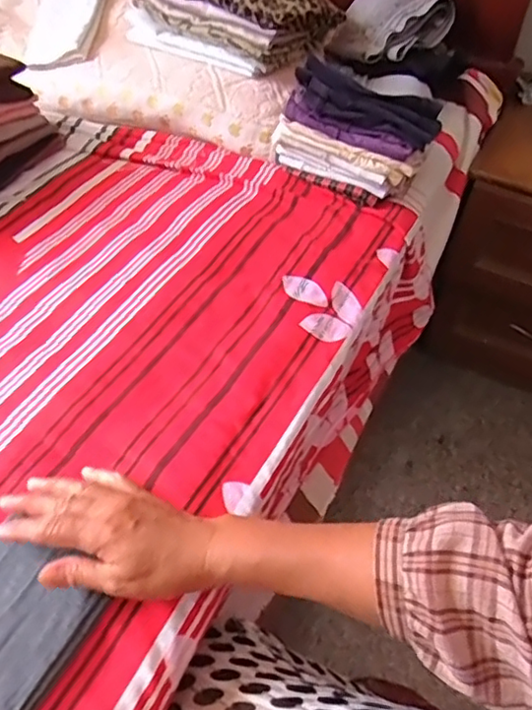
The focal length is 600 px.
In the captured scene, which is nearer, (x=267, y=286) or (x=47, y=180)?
(x=267, y=286)

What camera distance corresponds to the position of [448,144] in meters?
0.894

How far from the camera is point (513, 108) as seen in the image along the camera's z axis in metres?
1.009

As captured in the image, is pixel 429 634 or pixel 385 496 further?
pixel 385 496

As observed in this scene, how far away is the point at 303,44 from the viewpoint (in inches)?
34.46

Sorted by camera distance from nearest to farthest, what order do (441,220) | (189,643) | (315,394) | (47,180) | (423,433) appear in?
1. (189,643)
2. (315,394)
3. (47,180)
4. (441,220)
5. (423,433)

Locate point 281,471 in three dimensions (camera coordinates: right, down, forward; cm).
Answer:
(1.5, 11.0, 57.0)

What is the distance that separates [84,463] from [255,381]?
18.6 centimetres

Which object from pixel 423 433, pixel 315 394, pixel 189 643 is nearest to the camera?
pixel 189 643

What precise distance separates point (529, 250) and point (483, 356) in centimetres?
31.4

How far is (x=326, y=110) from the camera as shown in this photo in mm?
757

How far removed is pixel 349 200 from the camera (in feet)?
2.597

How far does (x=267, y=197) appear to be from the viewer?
79.2 centimetres

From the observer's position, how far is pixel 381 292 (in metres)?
0.720

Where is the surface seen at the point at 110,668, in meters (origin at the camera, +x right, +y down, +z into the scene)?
(-0.113, 0.230, 0.449)

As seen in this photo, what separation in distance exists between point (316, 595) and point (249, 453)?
173 mm

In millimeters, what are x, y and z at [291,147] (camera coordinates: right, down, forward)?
(34, -280, 801)

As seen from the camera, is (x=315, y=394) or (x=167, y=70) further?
(x=167, y=70)

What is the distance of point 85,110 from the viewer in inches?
37.10

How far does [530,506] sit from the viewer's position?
1028mm

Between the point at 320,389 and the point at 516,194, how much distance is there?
49.3cm

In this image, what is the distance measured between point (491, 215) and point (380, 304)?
30.7 cm

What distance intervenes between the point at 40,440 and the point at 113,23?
784 millimetres
